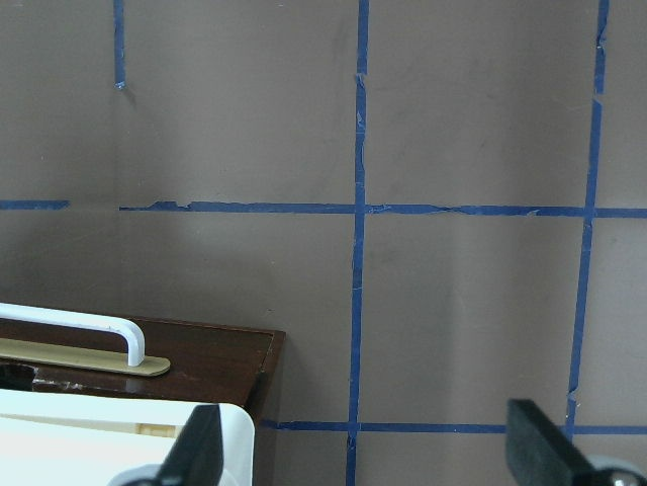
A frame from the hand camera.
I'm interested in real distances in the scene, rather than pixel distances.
Estimate the distance that separates the spot at [502, 158] and the spot at [204, 56]. No need to be exact.
315 mm.
Could you tell me how far apart the spot at [578, 212] and the spot at [246, 414] really are? No need to be exact.
387 mm.
From the camera's point of view, is the spot at [204, 56] or the spot at [246, 414] farther away?
The spot at [204, 56].
Tell me the distance between the spot at [590, 64] and the spot at [273, 255]. No need to be exact.
369 mm.
distance camera the spot at [286, 234]
No need to be exact.
486 mm.
